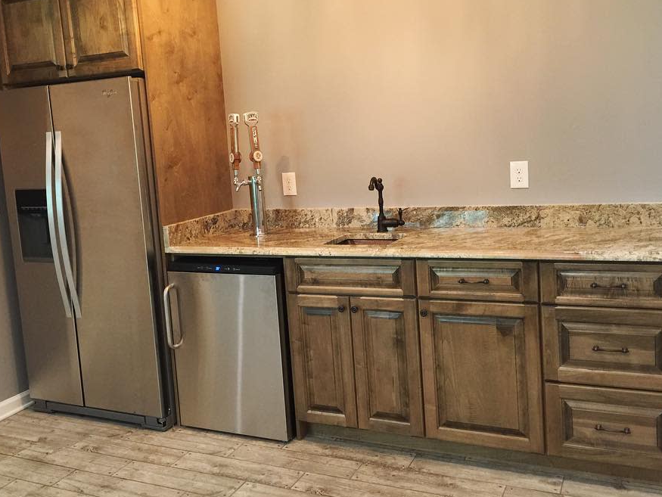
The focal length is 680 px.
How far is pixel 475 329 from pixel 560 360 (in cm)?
32

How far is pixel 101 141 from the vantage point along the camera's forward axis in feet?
10.1

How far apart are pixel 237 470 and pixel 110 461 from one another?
599mm

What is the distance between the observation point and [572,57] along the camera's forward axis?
2.89 m

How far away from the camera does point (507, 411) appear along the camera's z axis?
264 cm

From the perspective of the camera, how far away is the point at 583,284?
244 centimetres

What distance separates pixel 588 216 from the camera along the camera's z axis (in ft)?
9.68

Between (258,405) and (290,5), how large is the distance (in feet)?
6.40

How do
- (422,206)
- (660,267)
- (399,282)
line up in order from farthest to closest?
(422,206), (399,282), (660,267)

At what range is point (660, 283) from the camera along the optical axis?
2.33 meters

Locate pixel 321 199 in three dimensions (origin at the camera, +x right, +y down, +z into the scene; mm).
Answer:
(-47, -253, 3487)

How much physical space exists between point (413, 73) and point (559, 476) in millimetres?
1830

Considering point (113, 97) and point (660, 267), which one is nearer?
point (660, 267)

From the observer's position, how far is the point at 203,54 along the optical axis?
3.41 meters

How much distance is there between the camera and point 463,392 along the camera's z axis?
2.70 metres

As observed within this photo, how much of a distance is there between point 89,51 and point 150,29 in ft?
1.04

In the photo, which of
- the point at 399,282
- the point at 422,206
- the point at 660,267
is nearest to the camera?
the point at 660,267

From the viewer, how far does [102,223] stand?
3.17 m

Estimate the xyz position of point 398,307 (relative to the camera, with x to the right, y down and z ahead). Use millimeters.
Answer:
(269, 236, 2743)

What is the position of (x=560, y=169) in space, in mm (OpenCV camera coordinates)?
(998, -343, 2985)

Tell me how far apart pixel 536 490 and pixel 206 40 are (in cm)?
256

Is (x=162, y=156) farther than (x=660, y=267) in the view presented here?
Yes
